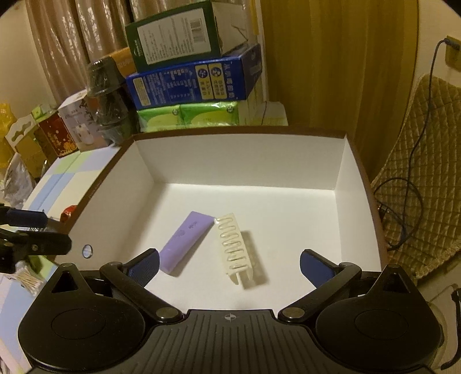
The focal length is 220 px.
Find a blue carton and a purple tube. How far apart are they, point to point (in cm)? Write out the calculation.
Blue carton: at (228, 78), depth ~ 36.5 cm
Purple tube: at (196, 223), depth ~ 31.8 cm
Offset in the image plane ~ 27.0 cm
Depth offset = 36.5 - 31.8 = 4.7 cm
Straight-line distance = sqrt(offset in the image plane**2 + depth offset**2) = sqrt(27.0**2 + 4.7**2) = 27.4 cm
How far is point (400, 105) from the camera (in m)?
0.507
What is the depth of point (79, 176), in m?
0.495
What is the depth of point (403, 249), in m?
0.477
